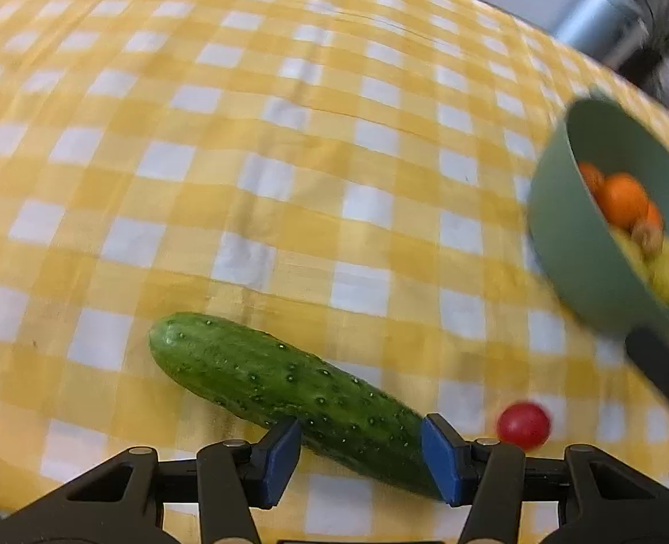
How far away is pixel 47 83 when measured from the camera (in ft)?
0.79

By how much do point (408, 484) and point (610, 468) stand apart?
106 mm

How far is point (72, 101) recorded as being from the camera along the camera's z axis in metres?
0.24

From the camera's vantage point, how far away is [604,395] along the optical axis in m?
0.24

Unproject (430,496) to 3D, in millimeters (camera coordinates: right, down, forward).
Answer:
(42, 99, 168)

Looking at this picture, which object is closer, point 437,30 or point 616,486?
point 616,486

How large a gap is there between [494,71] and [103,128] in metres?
0.35

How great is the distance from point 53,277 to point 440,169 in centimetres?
24.8

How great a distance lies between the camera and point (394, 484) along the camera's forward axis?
0.17 m

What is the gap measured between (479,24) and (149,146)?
39.5 cm

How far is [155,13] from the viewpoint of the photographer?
296 mm

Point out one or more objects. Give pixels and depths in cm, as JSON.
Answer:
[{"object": "checked tablecloth", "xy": [244, 139], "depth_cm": 25.3}]

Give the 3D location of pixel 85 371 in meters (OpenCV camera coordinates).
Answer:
(-0.117, 0.043, 0.173)

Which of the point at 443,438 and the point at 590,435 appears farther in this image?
the point at 590,435

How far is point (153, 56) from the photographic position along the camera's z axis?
0.27 metres

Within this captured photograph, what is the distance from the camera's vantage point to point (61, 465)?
0.495ft

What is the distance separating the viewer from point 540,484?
0.08m
